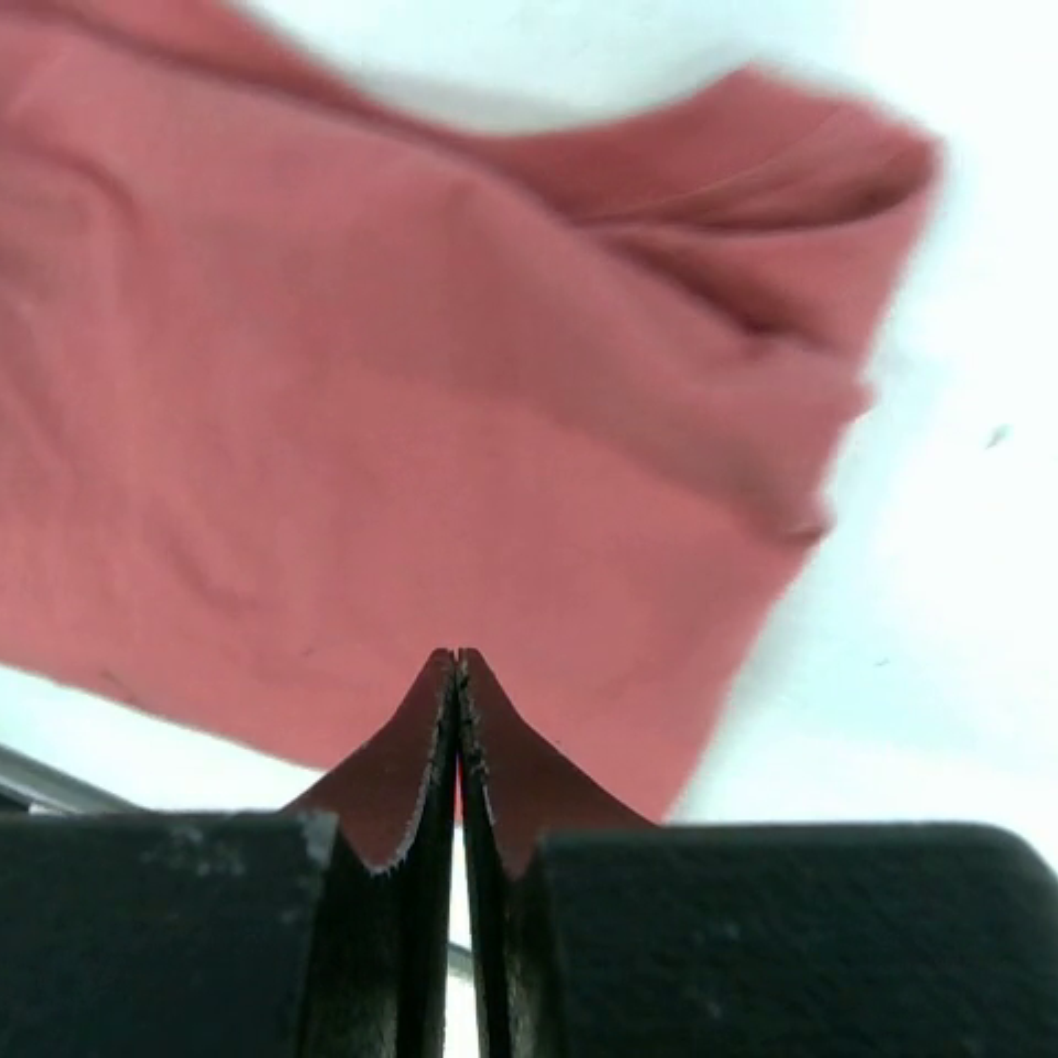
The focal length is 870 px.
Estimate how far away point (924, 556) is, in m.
0.212
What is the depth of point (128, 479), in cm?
25.4
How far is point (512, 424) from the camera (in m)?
0.213
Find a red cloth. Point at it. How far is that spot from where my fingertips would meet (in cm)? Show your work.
Where the fingertips would meet: pixel (459, 647), depth ≈ 14.9 cm
Red cloth: pixel (314, 386), depth ≈ 22.6 cm
Forward = object depth - fingertip depth = 22.6 - 14.9 = 7.7 cm
Right of the fingertips ≈ -3.9 cm
Down from the fingertips ≈ -5.9 cm
Total distance = √(forward² + right² + down²) = √(7.7² + (-3.9)² + (-5.9)²) = 10.5 cm
